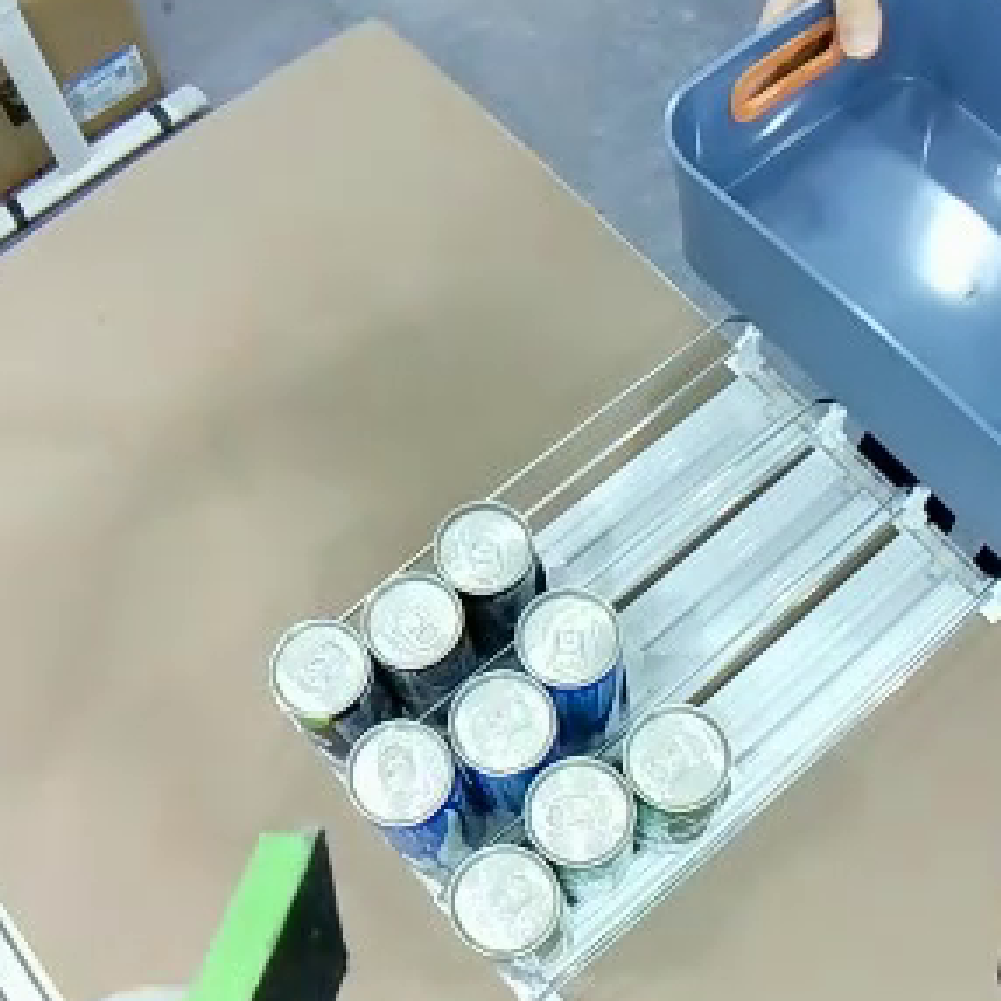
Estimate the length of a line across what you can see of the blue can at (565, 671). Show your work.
Actual span ≈ 4.5 cm
Endpoints: (528, 675), (622, 665)
Apparent span = √((622 − 528)² + (675 − 665)²) = 95 px
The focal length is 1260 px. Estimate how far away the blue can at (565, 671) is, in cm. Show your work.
Depth = focal length × actual span / apparent span = 1260 × 4.5 / 95 = 59.7 cm
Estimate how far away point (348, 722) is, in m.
0.617
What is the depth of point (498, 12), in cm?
211.6
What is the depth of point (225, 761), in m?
0.717
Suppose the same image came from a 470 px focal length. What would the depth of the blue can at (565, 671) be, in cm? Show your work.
Depth = focal length × actual span / apparent span = 470 × 4.5 / 95 = 22.3 cm
